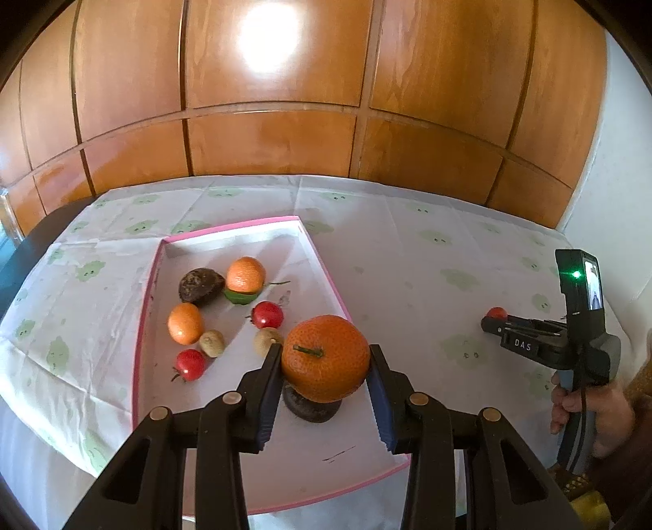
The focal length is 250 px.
> What depth would a depth sensor at the camera report for the pink-rimmed tray at (141, 326)?
About 18.3 cm.
> What depth would a depth sensor at the camera report for the surface at (521, 247)?
About 43.1 cm.
> What depth would a depth sensor at the camera report for the surface at (361, 246)?
About 34.1 cm.
> What depth would a depth sensor at the camera report for the surface at (430, 177)?
About 52.3 cm.
> What depth would a depth sensor at the camera report for the surface at (274, 81)?
About 36.8 cm.
> What depth would a depth sensor at the camera report for the surface at (221, 315)?
About 23.4 cm.
